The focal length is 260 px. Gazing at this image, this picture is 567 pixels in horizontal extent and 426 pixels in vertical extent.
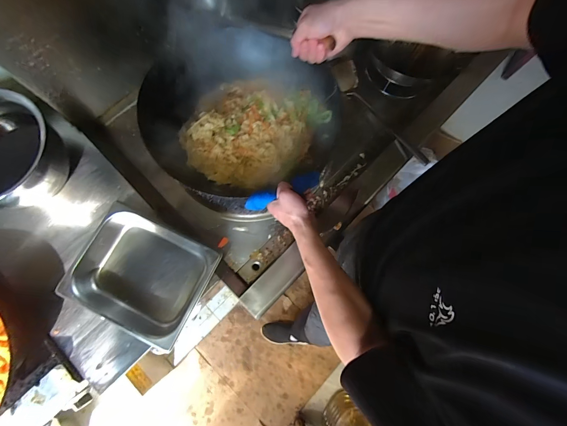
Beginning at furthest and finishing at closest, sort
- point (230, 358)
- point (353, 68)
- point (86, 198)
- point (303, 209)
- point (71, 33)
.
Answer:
1. point (230, 358)
2. point (353, 68)
3. point (86, 198)
4. point (71, 33)
5. point (303, 209)

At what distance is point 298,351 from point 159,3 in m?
1.659

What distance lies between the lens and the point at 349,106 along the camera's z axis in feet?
2.997

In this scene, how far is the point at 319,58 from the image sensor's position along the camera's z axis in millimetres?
479

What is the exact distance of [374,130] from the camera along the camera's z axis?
920mm

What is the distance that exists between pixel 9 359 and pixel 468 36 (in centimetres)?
104.9

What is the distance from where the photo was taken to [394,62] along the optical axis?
2.641 ft

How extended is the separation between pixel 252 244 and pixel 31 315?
687 mm

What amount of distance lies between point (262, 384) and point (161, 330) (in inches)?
43.14

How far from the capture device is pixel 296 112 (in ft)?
2.379

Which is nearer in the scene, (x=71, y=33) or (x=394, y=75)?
(x=71, y=33)

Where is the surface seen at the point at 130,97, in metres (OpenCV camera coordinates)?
(-0.494, -0.372, 0.855)

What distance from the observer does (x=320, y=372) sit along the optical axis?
1.574 meters

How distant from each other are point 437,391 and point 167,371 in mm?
1577

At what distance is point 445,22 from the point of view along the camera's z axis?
15.05 inches

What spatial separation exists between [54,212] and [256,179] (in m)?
0.631

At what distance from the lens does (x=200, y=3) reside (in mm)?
704

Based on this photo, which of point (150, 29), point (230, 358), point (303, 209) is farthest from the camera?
point (230, 358)

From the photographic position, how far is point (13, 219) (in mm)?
717

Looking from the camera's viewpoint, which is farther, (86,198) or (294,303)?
(294,303)

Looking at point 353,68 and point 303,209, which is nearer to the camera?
point 303,209

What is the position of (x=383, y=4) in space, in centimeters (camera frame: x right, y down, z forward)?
(14.7, -30.7, 38.9)

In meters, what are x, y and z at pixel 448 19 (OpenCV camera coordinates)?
(0.236, -0.275, 0.377)
